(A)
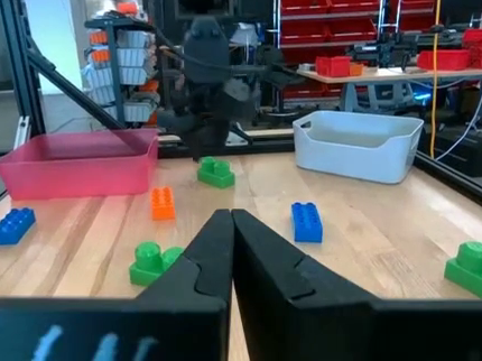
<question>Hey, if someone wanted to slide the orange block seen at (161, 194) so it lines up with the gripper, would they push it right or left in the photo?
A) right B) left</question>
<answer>A</answer>
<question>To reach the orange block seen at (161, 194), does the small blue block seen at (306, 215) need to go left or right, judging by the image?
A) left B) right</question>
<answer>A</answer>
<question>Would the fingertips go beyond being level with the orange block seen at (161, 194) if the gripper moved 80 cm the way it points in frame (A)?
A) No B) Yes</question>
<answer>B</answer>
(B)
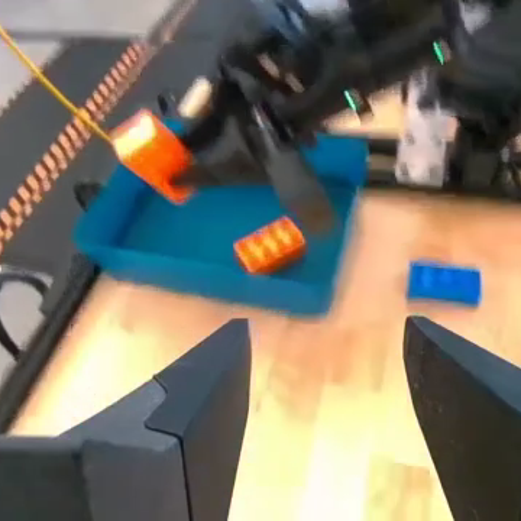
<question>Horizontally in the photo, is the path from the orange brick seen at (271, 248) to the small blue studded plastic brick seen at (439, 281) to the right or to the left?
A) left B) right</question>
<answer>B</answer>
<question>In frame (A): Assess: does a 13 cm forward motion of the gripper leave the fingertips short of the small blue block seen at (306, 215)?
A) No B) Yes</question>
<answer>B</answer>
